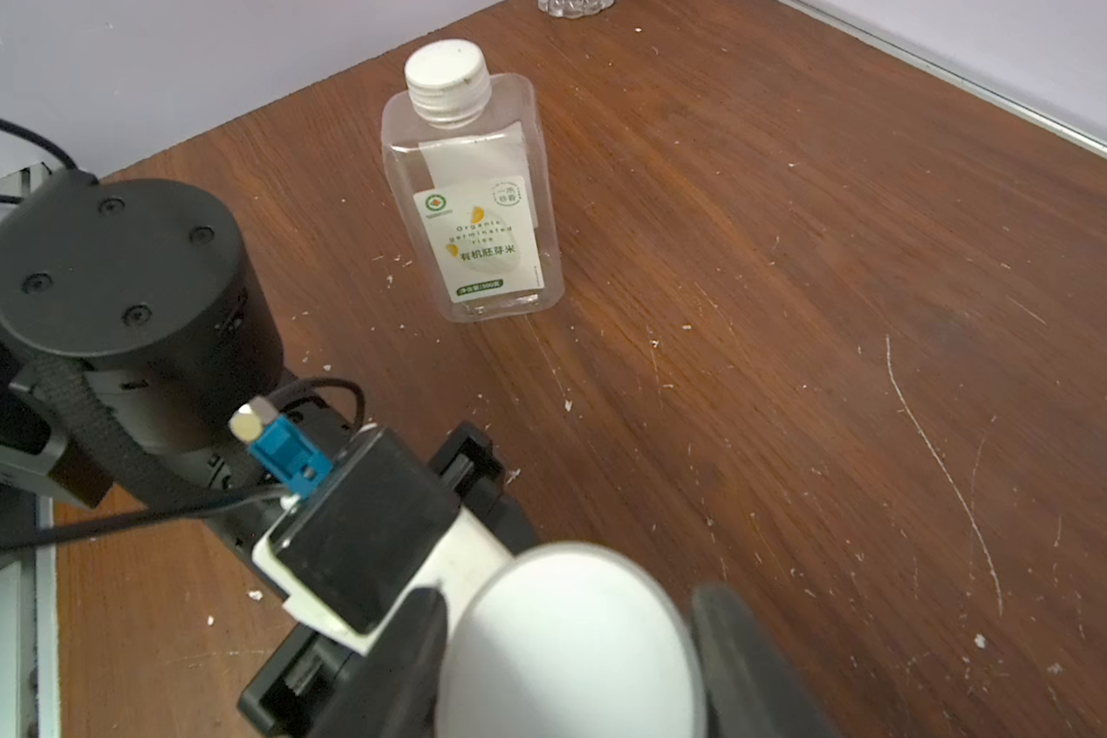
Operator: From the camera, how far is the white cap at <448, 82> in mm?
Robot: 277 millimeters
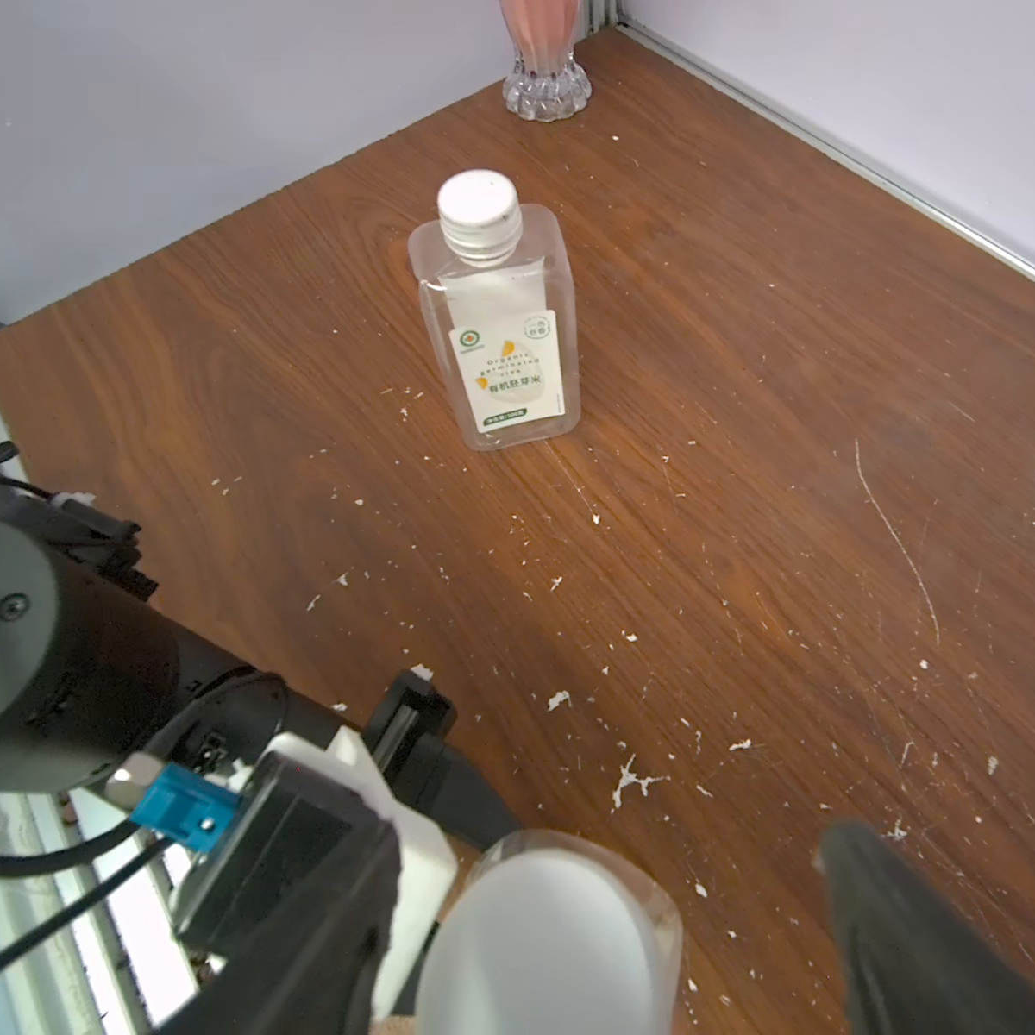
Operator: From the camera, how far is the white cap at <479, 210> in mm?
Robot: 284 millimeters
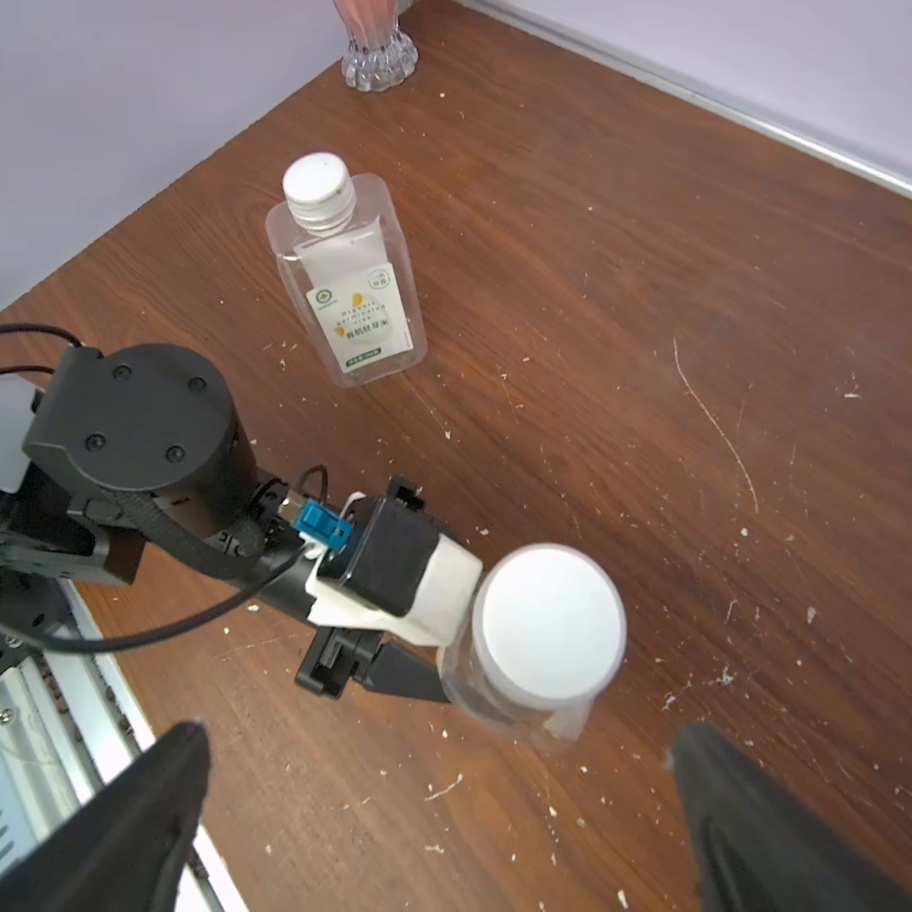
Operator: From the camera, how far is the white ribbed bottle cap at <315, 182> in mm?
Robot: 302 millimeters
